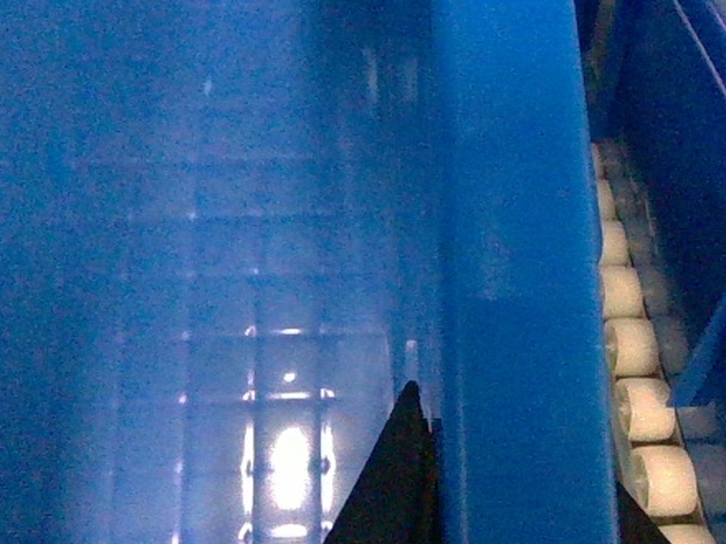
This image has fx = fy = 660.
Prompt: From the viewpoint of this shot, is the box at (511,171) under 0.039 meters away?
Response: no

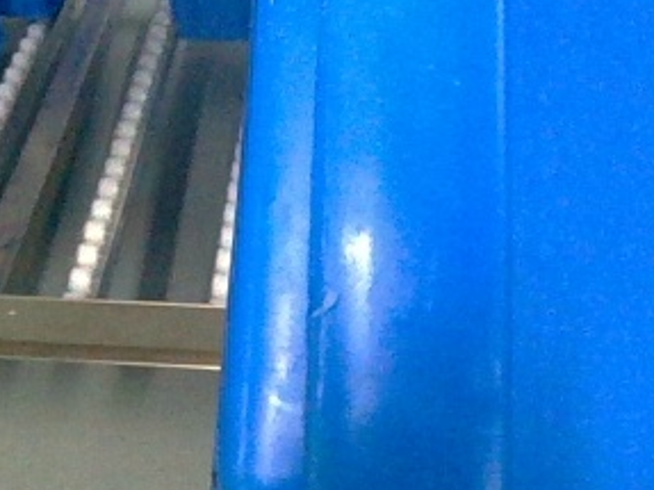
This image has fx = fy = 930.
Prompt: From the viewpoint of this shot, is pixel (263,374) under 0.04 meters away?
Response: no

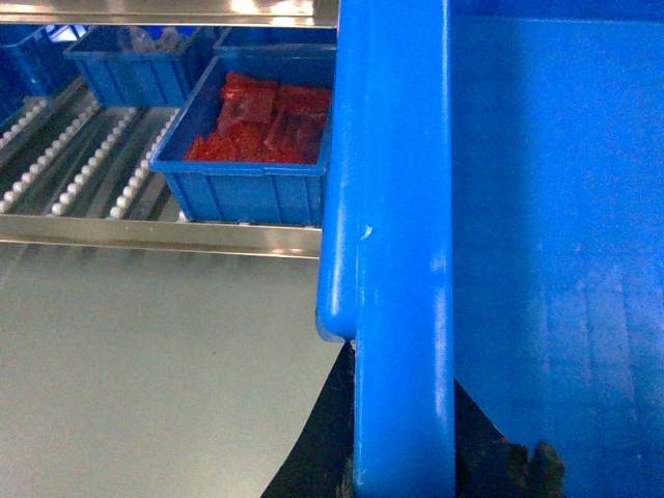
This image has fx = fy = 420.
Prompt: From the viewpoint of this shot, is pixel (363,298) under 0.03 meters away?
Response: no

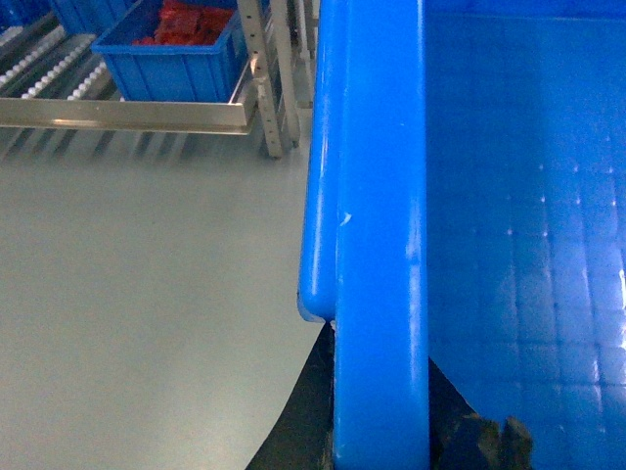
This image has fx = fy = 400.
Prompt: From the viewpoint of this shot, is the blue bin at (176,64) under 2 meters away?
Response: yes

